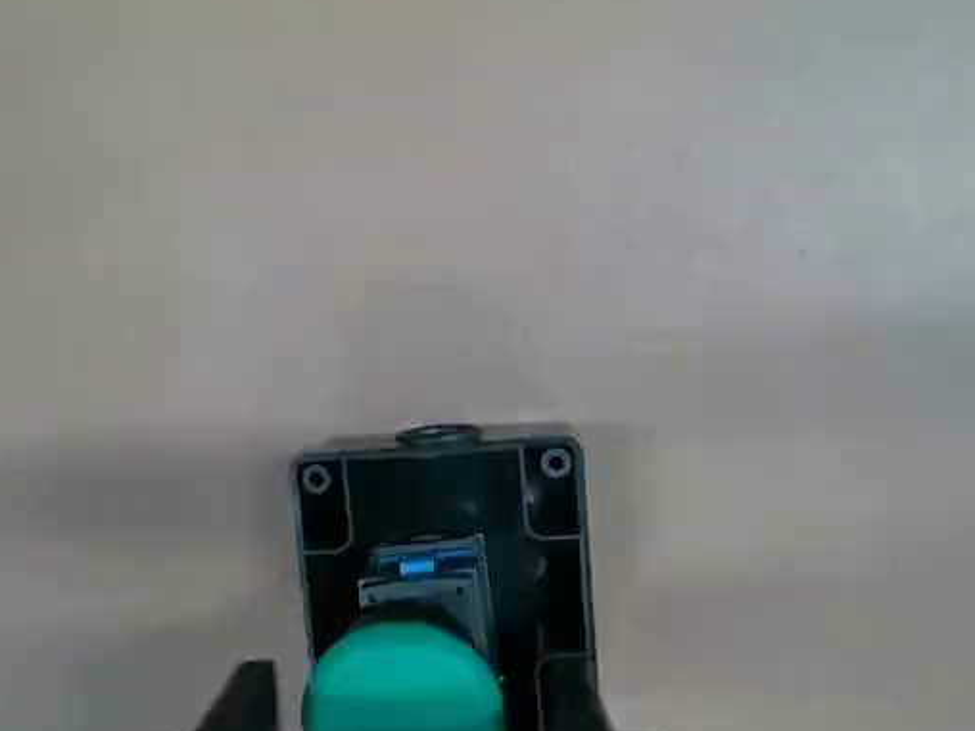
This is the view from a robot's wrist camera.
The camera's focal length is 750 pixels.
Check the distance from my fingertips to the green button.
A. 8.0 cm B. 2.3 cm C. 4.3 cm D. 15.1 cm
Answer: B. 2.3 cm
